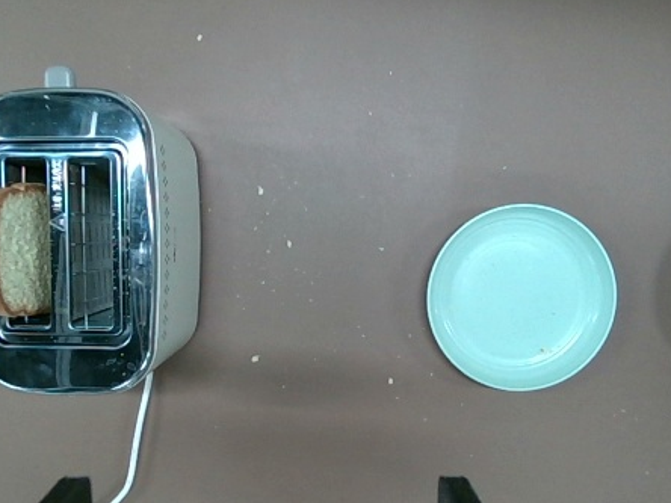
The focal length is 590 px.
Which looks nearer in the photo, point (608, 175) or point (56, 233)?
point (56, 233)

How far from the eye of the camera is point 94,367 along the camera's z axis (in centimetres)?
46.1

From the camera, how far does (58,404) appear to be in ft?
2.124

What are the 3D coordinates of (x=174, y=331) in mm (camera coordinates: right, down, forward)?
(-150, 75, 536)

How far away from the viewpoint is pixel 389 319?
0.648 m

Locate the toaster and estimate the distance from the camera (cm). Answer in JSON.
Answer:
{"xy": [163, 246], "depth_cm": 48.4}

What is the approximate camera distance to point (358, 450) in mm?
654

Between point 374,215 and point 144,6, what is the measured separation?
0.338 metres

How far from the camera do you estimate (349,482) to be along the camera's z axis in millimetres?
655

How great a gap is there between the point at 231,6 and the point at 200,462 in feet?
1.666

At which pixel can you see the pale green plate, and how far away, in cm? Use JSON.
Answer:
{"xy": [522, 298], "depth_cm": 64.2}

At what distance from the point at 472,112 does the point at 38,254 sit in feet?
1.489

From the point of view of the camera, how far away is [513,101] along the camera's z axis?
641 millimetres

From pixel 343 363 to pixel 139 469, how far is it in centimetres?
26.5

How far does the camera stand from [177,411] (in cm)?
64.9

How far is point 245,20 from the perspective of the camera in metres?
0.634

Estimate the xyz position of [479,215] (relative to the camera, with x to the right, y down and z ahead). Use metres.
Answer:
(0.155, -0.039, 0.644)
